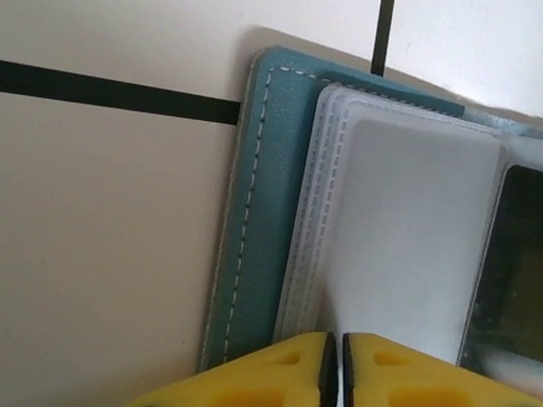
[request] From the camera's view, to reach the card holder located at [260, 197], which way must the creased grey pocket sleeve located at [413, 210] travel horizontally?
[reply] Left
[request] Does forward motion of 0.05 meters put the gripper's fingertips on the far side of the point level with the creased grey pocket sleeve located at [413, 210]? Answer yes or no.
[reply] Yes
